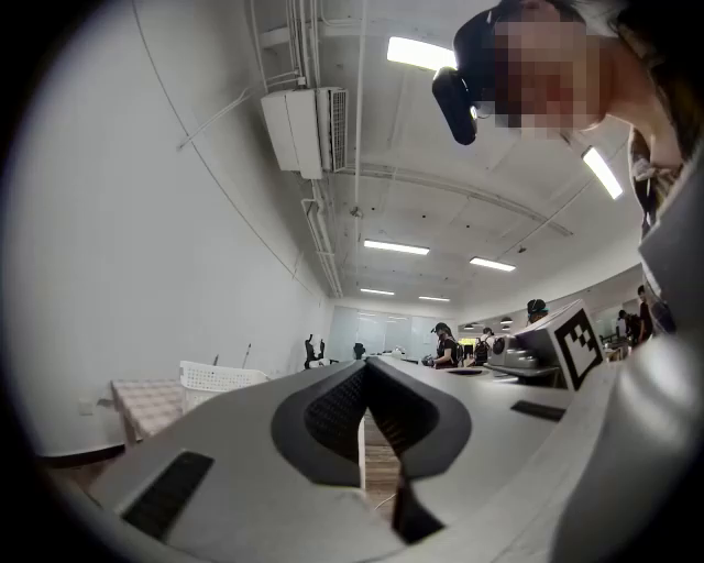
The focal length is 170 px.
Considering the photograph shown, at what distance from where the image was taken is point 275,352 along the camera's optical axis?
7.798 ft

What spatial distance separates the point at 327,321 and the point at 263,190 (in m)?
4.38

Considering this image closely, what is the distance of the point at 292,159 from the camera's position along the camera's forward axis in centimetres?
145.9

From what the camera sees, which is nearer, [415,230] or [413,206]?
[413,206]

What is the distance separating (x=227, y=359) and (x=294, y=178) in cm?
250.8

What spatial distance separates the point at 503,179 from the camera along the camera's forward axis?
1.68 meters

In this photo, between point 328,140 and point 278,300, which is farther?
point 278,300

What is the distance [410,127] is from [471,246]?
292.3cm

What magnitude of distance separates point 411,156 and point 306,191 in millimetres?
1675

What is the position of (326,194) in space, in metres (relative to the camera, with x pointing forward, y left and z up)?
(2.113, 0.513, 1.117)

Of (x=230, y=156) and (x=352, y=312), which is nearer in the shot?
(x=230, y=156)

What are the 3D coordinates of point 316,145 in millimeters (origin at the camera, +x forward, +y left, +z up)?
(1320, 453, 1242)

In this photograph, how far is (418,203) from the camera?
2583 millimetres

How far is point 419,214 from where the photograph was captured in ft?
9.21

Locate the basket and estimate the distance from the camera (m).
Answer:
(221,377), 0.477 m

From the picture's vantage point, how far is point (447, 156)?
165.1 centimetres

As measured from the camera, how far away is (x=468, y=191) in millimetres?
1984

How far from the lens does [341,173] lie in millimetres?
2100
